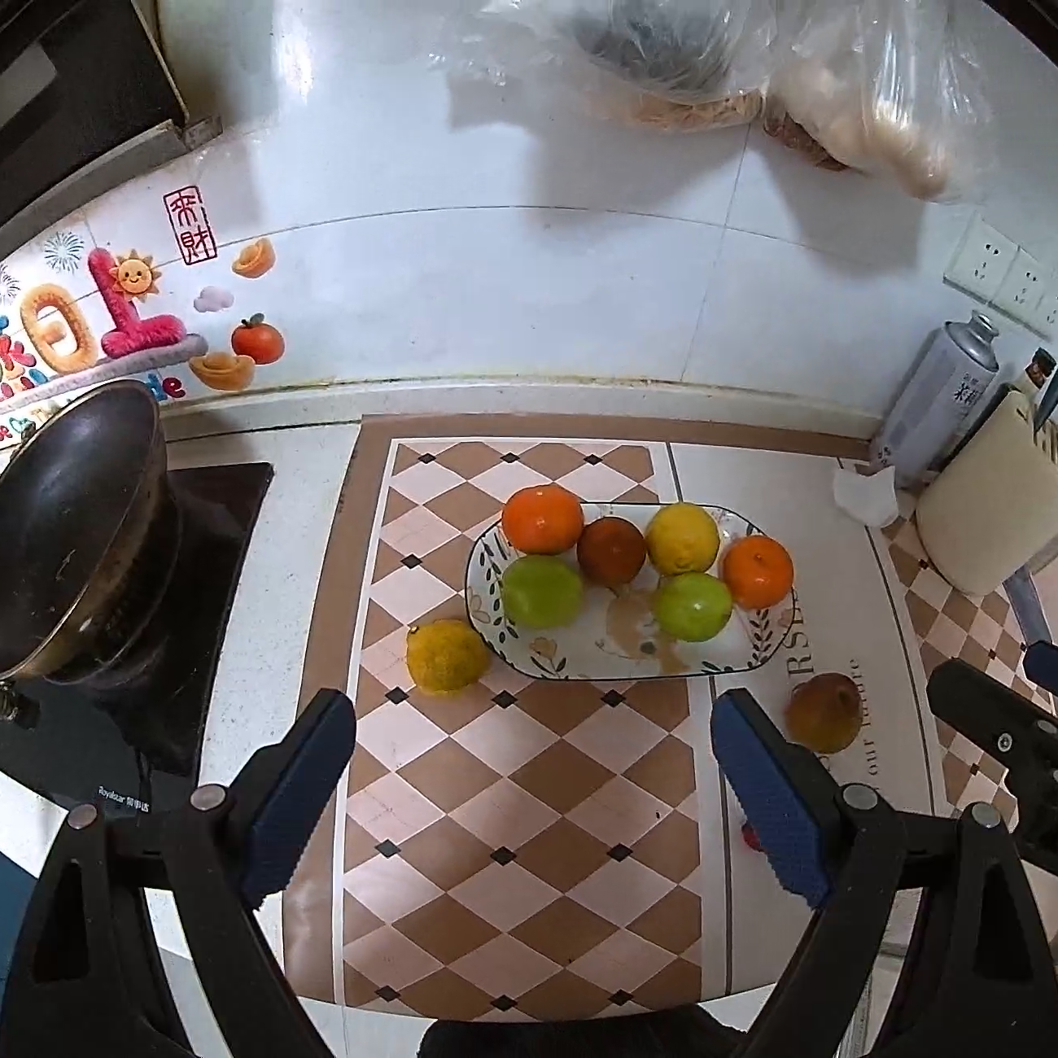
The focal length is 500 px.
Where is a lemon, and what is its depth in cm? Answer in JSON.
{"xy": [681, 534], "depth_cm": 38.0}
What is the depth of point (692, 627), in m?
0.358
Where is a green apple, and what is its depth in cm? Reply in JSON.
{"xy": [695, 604], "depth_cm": 35.7}
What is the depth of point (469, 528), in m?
0.454
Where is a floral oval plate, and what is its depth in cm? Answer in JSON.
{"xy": [614, 640], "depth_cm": 39.2}
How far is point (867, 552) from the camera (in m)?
0.454
